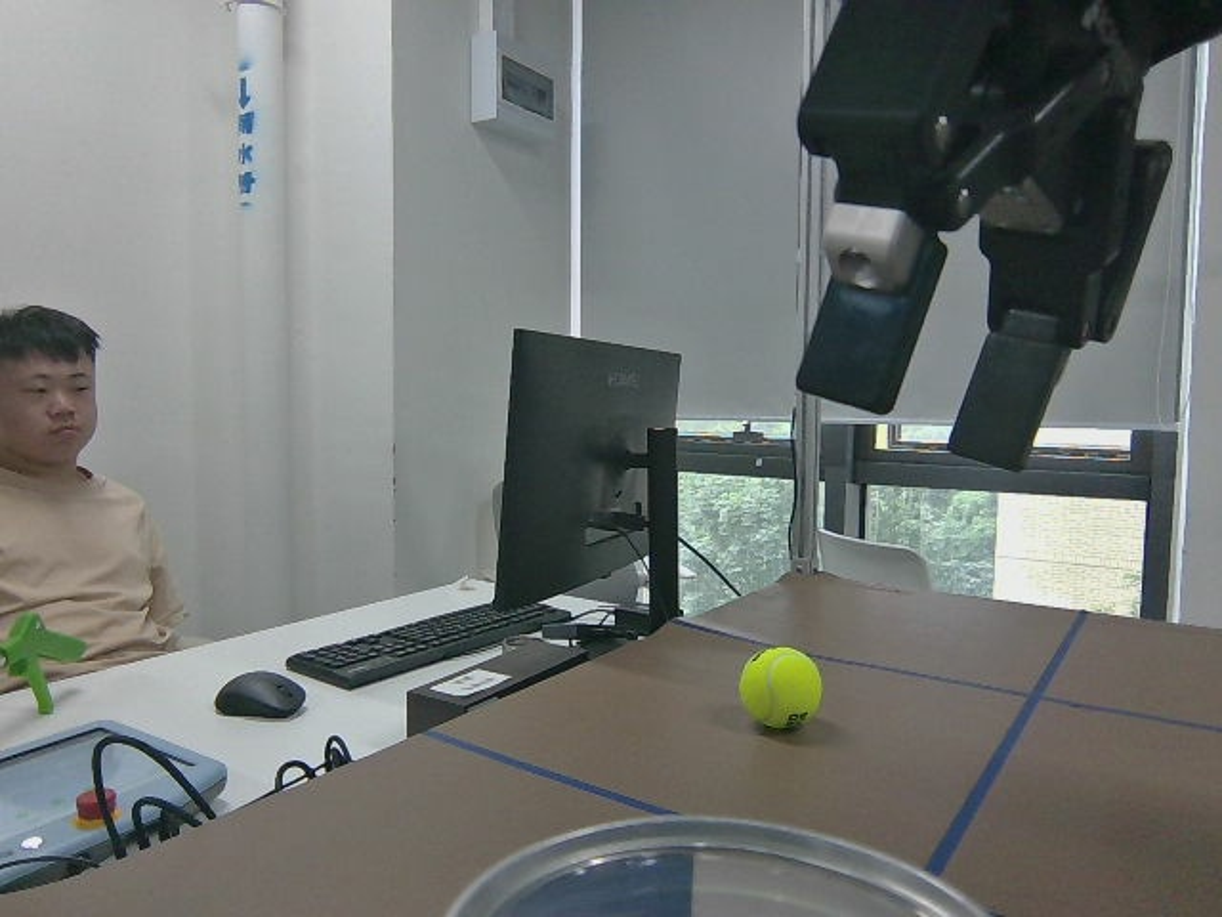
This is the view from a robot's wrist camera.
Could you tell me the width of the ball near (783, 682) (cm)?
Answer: 6.8 cm.
